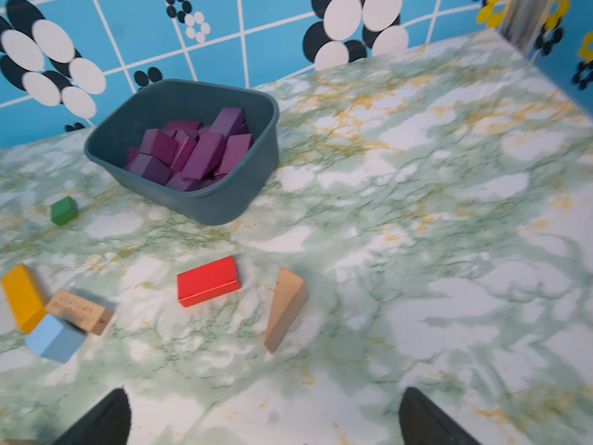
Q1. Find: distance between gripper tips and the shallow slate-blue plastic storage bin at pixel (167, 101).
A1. 43.2 cm

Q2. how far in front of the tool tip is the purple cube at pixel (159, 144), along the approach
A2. 27.5 cm

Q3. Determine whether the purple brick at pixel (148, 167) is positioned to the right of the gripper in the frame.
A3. No

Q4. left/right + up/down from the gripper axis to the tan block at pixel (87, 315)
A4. 17.4 cm to the left, then 9.8 cm down

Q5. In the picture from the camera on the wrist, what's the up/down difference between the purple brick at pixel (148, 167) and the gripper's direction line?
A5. 2.1 cm up

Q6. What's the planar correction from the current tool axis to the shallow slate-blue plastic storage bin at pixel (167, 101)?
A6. 13.8 cm to the left, then 8.1 cm up

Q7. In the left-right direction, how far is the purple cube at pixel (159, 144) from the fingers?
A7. 11.6 cm to the left

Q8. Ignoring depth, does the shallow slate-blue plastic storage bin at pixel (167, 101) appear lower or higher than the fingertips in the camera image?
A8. Higher

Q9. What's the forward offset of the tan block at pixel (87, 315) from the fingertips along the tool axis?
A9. 15.9 cm

